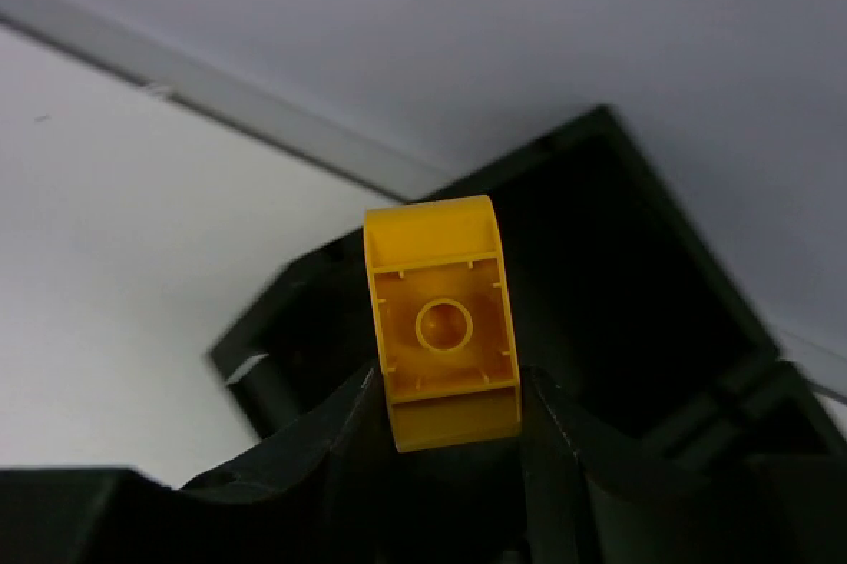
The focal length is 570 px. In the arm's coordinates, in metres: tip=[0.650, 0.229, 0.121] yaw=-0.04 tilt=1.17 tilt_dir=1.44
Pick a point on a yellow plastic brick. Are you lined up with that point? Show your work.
Yellow plastic brick: pixel (439, 321)
Spot straight below the gripper: (453, 375)
Gap right in the picture ≈ -0.007 m
Gap up in the picture ≈ 0.010 m
Picture right, in the arm's axes = (cos(yaw), sin(yaw)) = (cos(-0.04), sin(-0.04)) = (0.999, -0.040)
Picture up, in the arm's axes = (-sin(yaw), cos(yaw)) = (0.040, 0.999)
Move = gap right × picture right + gap up × picture up = -0.007 × (0.999, -0.040) + 0.010 × (0.040, 0.999) = (-0.007, 0.010) m
Target = tip + move = (0.650, 0.229) + (-0.007, 0.010) = (0.643, 0.239) m
Length of the move = √((-0.007)² + 0.010²) = 0.012 m
Lined up (within 0.02 m)? 0.012 < 0.02, so yes
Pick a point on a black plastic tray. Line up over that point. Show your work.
Black plastic tray: pixel (647, 285)
Spot straight below the gripper: (453, 375)
Gap right in the picture ≈ 0.094 m
Gap up in the picture ≈ 0.052 m
Picture right, in the arm's axes = (cos(yaw), sin(yaw)) = (cos(-0.04), sin(-0.04)) = (0.999, -0.040)
Picture up, in the arm's axes = (-sin(yaw), cos(yaw)) = (0.040, 0.999)
Move = gap right × picture right + gap up × picture up = 0.094 × (0.999, -0.040) + 0.052 × (0.040, 0.999) = (0.096, 0.048) m
Target = tip + move = (0.650, 0.229) + (0.096, 0.048) = (0.746, 0.277) m
Length of the move = √(0.096² + 0.048²) = 0.107 m
Lined up to begin with (within 0.02 m)? 0.107 ≥ 0.02, so no
